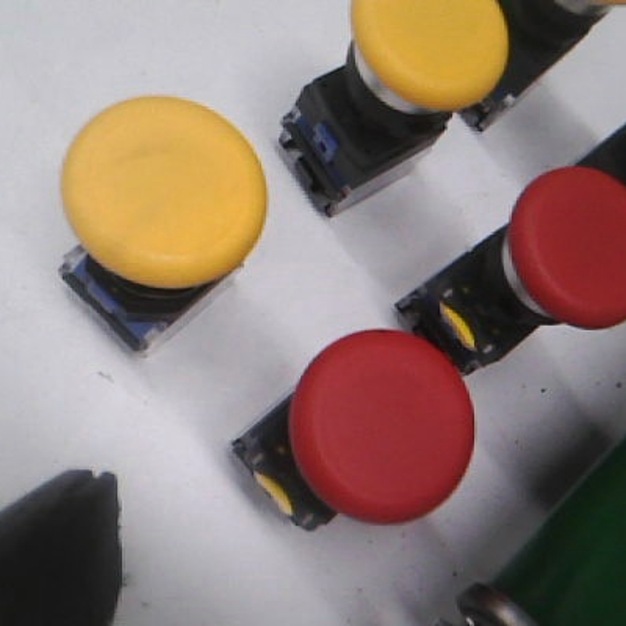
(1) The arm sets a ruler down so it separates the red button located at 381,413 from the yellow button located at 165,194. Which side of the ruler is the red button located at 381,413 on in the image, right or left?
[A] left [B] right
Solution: B
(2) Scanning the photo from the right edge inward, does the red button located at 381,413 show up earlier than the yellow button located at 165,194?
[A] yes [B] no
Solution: A
